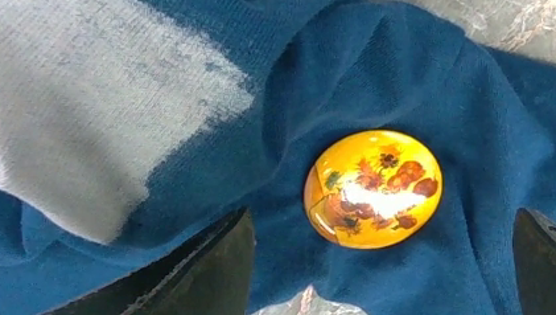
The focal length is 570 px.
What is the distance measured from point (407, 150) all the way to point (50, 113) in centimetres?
10.4

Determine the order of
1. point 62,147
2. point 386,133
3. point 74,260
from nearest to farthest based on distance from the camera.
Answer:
point 62,147
point 386,133
point 74,260

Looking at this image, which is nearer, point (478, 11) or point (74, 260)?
point (478, 11)

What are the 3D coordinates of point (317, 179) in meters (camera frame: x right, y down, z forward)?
(0.013, 0.007, 0.174)

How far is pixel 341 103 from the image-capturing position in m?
0.157

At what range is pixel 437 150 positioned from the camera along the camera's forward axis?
6.88 inches

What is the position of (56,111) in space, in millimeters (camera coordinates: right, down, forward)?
(-34, -7, 97)

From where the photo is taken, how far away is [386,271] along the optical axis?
0.192 m

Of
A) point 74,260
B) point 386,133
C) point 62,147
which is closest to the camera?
point 62,147

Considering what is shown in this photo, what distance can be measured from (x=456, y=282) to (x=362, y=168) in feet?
0.164

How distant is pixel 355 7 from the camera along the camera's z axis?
133mm

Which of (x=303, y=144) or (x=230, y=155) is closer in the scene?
(x=230, y=155)

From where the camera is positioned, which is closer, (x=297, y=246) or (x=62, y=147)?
(x=62, y=147)

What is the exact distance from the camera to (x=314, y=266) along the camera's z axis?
0.185 meters

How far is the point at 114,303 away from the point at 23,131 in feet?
0.098

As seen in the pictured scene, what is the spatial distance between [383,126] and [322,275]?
55 mm

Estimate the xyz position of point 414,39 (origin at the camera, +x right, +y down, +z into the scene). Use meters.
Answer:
(0.036, -0.031, 0.146)

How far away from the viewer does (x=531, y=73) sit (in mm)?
170

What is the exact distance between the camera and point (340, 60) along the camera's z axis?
13.1 centimetres

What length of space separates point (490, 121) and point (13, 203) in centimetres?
14.6

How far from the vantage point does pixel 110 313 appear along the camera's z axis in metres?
0.089

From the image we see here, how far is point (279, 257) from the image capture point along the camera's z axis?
0.180 m
